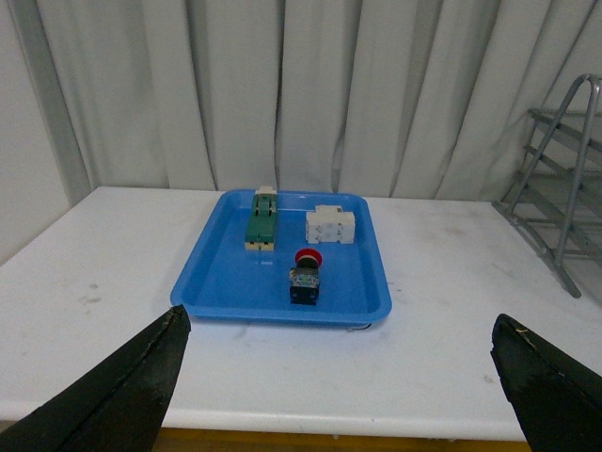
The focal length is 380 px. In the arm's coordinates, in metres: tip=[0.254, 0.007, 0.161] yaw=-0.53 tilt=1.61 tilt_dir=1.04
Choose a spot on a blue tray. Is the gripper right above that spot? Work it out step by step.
Blue tray: pixel (227, 293)
Where the gripper would land: below the image
Gap right in the image ~ -0.098 m
Gap up in the image ~ 0.323 m
Image right, in the arm's axes = (cos(yaw), sin(yaw)) = (cos(-0.53), sin(-0.53)) = (0.863, -0.506)
Image up, in the arm's axes = (-sin(yaw), cos(yaw)) = (0.506, 0.863)
Move = gap right * image right + gap up * image up = -0.098 * (0.863, -0.506) + 0.323 * (0.506, 0.863) = (0.079, 0.328) m
New position = tip + move = (0.254, 0.007) + (0.079, 0.328) = (0.333, 0.335) m
Length of the move = sqrt(0.079**2 + 0.328**2) = 0.337 m
Lined up (within 0.02 m)? 0.337 >= 0.02, so no
